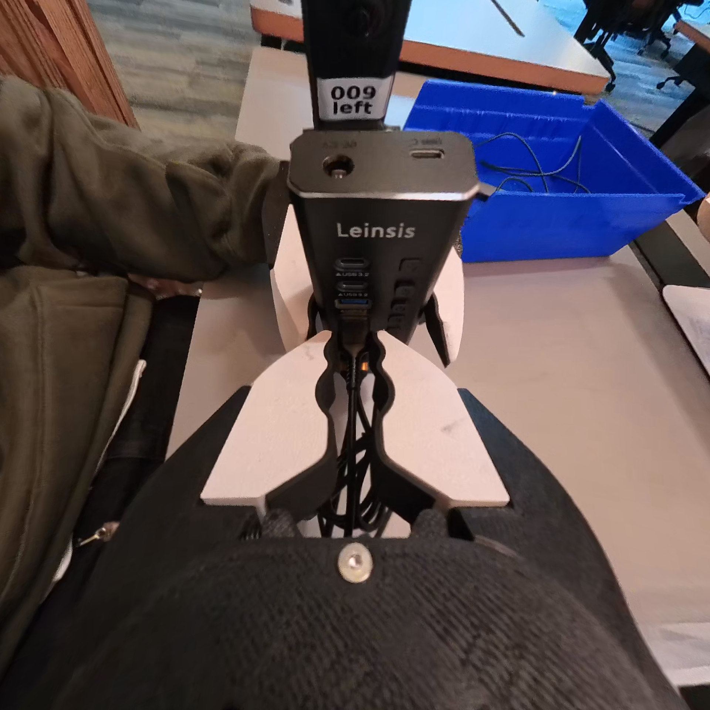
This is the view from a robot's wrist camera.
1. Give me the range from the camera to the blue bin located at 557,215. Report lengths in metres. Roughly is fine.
0.31 m
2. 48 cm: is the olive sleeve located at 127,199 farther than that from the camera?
No
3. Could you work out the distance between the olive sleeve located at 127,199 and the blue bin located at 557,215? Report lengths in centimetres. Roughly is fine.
40 cm
